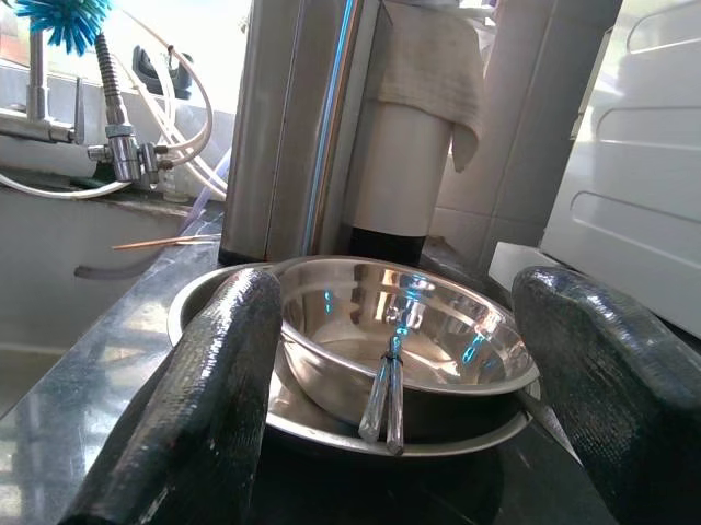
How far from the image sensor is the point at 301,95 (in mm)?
343

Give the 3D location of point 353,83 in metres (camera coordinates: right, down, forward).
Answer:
(0.003, -0.137, 0.342)

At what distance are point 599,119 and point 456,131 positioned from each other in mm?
149

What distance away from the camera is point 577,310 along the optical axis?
0.244 ft

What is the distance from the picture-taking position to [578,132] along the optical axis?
0.478m

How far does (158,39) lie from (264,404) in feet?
1.547

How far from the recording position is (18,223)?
53.3 centimetres

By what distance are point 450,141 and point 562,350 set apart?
43.9cm

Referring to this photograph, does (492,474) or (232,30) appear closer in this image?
(492,474)

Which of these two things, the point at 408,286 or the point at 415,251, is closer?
the point at 408,286

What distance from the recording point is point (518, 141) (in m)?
0.641

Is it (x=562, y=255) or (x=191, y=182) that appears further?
(x=191, y=182)

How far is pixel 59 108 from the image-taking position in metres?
0.532

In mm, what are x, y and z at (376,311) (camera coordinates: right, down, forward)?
(17, 34, 269)

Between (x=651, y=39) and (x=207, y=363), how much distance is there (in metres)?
0.511

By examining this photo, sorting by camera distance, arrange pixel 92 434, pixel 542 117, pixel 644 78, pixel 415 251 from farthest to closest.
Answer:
pixel 542 117, pixel 415 251, pixel 644 78, pixel 92 434

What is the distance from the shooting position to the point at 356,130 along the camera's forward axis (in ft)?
1.174

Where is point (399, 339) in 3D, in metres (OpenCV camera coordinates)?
(0.030, 0.050, 0.258)

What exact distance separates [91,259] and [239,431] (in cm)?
58.7

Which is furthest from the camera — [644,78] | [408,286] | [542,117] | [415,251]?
[542,117]

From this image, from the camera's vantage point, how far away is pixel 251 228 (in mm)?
378

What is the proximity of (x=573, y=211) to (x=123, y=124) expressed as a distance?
0.467 meters

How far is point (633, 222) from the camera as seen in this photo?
1.258 feet
